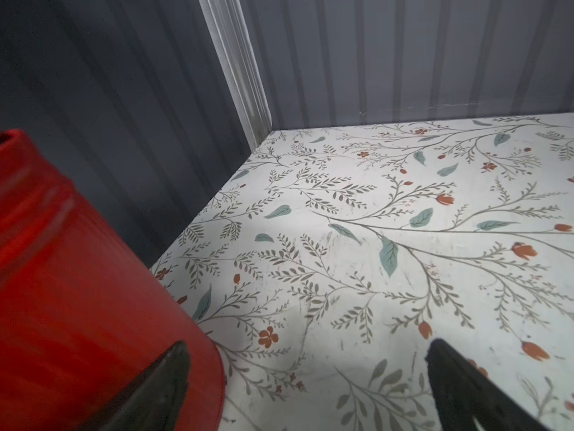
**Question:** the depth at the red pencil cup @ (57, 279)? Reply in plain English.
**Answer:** The camera is separated from the red pencil cup @ (57, 279) by 8.3 centimeters.

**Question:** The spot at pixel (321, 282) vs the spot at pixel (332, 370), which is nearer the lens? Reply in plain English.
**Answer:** For the spot at pixel (321, 282) versus the spot at pixel (332, 370), closer to the camera is the spot at pixel (332, 370).

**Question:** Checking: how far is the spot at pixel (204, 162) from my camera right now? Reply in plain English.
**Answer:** The spot at pixel (204, 162) has a depth from the camera of 40.5 centimeters.

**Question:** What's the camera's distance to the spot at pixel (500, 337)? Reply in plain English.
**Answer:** The spot at pixel (500, 337) sits 13.5 centimeters from the camera.

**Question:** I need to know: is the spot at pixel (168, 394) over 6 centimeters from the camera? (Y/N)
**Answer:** Y

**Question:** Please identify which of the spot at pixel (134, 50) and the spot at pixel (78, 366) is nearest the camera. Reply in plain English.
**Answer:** For the spot at pixel (134, 50) versus the spot at pixel (78, 366), closer to the camera is the spot at pixel (78, 366).

